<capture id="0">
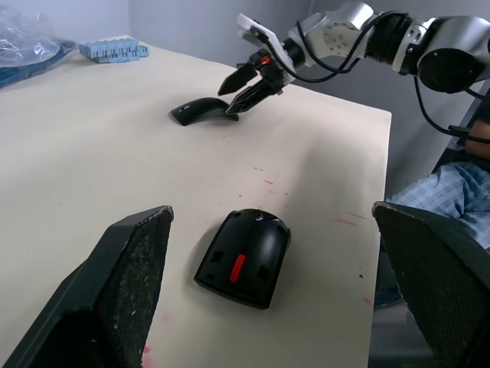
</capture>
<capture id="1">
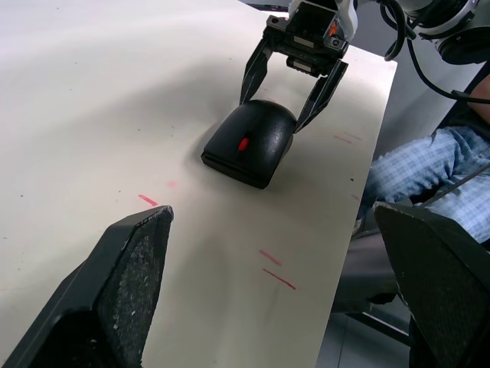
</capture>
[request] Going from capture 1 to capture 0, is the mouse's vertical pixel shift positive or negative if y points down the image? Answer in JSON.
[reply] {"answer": "positive"}
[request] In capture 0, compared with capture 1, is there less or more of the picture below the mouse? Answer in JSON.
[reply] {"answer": "less"}
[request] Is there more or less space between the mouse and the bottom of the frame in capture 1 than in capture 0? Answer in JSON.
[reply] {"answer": "more"}
